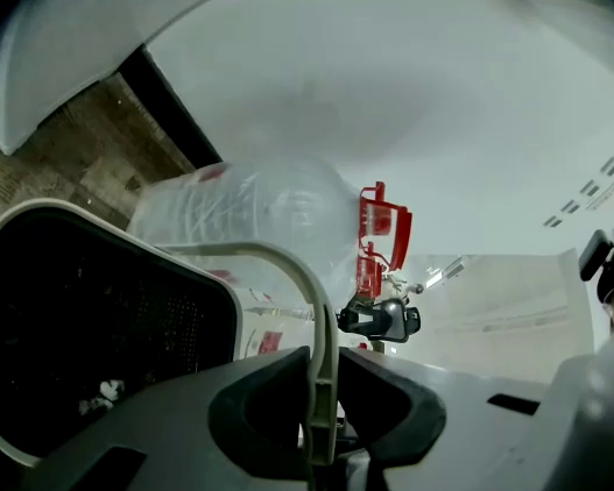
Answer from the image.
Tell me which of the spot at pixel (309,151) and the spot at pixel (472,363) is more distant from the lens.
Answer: spot at pixel (472,363)
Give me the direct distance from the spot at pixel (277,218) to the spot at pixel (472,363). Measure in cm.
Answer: 509.1
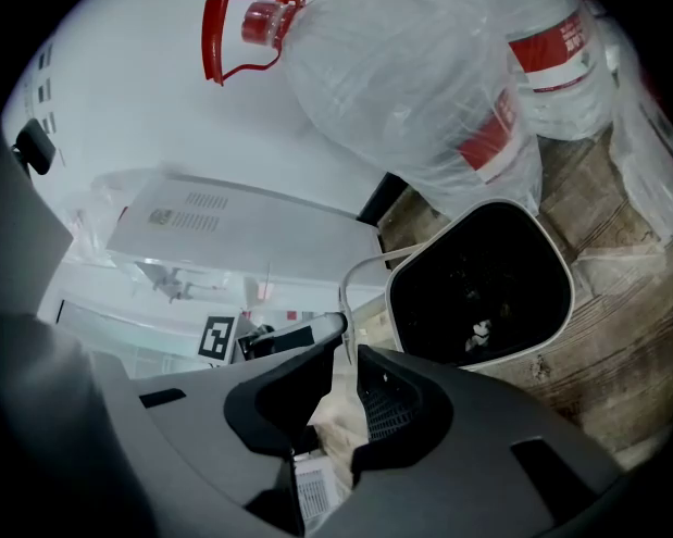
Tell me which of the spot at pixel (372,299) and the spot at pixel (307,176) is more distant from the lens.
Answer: spot at pixel (372,299)
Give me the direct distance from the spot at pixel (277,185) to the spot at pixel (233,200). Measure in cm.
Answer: 14.8
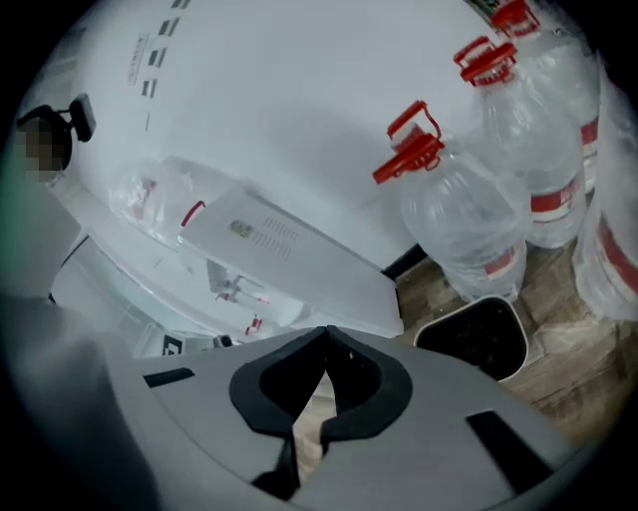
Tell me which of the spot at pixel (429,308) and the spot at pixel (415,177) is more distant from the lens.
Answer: spot at pixel (429,308)
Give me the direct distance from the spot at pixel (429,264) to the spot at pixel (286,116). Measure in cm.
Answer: 77.2
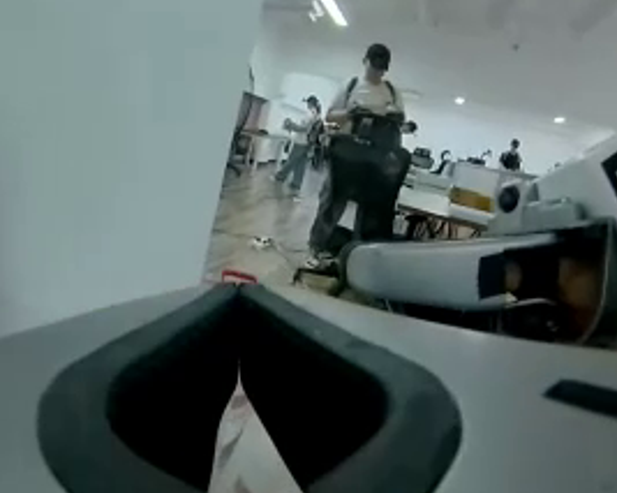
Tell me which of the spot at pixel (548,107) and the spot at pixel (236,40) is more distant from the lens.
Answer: spot at pixel (548,107)
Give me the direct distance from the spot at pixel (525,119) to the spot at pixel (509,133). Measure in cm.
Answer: 30.2
